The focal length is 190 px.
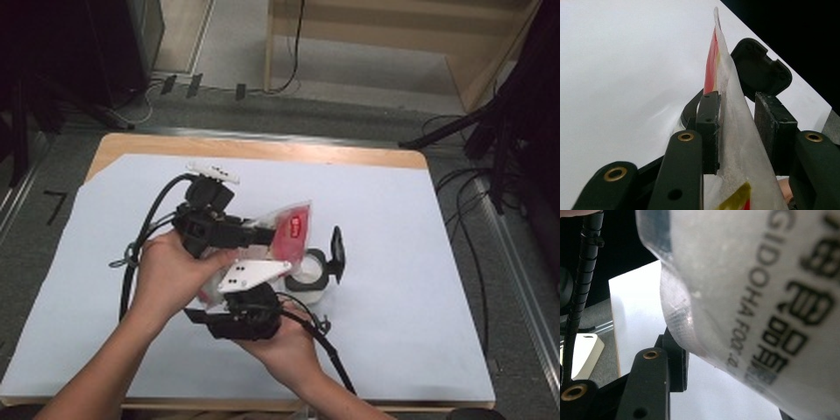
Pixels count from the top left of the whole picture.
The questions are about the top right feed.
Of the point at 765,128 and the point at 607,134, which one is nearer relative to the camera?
the point at 765,128

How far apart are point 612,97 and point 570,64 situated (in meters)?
0.077

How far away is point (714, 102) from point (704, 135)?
21 millimetres

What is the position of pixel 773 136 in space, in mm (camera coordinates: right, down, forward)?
(31, 13, 77)

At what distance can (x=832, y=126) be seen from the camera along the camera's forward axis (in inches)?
54.49

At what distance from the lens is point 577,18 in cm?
32.8

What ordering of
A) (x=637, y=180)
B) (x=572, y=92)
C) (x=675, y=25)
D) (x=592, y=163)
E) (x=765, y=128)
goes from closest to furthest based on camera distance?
(x=637, y=180)
(x=765, y=128)
(x=592, y=163)
(x=572, y=92)
(x=675, y=25)

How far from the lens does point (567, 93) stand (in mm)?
272

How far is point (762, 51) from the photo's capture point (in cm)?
19.4

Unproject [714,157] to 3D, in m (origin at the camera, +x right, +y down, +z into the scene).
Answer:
(0.006, 0.022, 0.080)

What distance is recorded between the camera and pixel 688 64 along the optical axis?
360mm

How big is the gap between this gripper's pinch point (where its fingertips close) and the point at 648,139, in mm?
197

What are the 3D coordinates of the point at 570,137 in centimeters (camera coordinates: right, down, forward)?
(-15.8, 4.1, 24.9)

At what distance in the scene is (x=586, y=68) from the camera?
0.969 ft

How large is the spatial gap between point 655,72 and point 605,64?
0.244 ft

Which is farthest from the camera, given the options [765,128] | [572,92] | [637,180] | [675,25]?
[675,25]

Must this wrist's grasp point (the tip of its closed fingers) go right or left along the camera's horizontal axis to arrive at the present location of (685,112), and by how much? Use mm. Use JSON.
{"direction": "left", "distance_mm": 37}

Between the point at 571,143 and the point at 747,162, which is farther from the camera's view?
the point at 571,143

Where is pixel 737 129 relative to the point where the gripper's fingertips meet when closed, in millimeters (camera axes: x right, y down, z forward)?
(-5, 9, -28)

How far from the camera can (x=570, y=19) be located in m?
0.323

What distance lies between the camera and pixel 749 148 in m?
0.075

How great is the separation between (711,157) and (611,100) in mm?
245

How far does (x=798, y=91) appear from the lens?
1.386 ft

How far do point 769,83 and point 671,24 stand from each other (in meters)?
0.265

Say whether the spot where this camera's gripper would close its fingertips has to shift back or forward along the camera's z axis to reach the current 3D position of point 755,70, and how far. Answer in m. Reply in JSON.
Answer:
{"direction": "forward", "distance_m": 0.102}

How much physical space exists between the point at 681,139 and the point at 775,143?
0.128 ft
